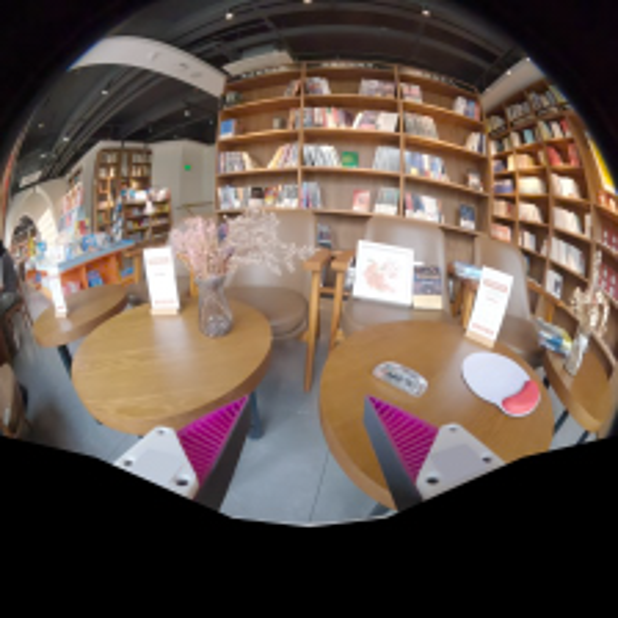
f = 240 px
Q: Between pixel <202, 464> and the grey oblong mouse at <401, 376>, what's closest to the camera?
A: Pixel <202, 464>.
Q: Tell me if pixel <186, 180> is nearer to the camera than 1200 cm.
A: Yes.
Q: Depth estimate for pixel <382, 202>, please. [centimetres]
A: 186.5 cm.
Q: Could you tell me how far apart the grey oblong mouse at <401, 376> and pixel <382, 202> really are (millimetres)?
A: 1806 mm.
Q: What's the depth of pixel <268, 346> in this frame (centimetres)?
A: 56.3 cm.
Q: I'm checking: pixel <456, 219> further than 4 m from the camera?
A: No.
